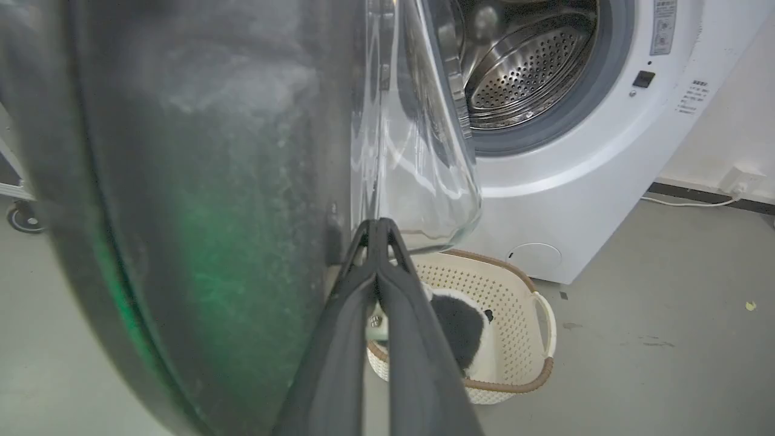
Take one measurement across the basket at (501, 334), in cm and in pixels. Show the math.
Real size ~ 24.6 cm
Edge pixels: (468, 253), (526, 392)
Size in the image = sqrt((526 - 468)**2 + (392 - 253)**2) = 151 px
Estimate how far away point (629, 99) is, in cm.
42.8
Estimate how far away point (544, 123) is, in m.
0.489
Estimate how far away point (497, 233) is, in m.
0.627
